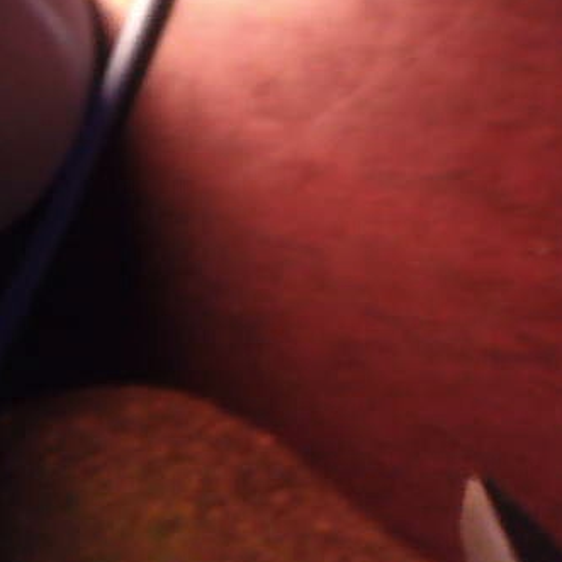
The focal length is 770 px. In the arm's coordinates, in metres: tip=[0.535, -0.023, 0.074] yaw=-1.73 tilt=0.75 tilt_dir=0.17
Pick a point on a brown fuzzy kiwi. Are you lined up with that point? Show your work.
Brown fuzzy kiwi: pixel (179, 494)
Spot straight below the gripper: (199, 474)
Offset right in the picture ≈ -0.003 m
Offset up in the picture ≈ -0.002 m
Picture right, in the arm's axes = (cos(yaw), sin(yaw)) = (cos(-1.73), sin(-1.73)) = (-0.159, -0.987)
Picture up, in the arm's axes = (-sin(yaw), cos(yaw)) = (0.987, -0.159)
Move = offset right × picture right + offset up × picture up = -0.003 × (-0.159, -0.987) + (-0.002) × (0.987, -0.159) = (-0.001, 0.003) m
Goal = tip + move = (0.535, -0.023) + (-0.001, 0.003) = (0.534, -0.020) m
Length of the move = √((-0.001)² + 0.003²) = 0.003 m
Lined up (within 0.02 m)? 0.003 < 0.02, so yes
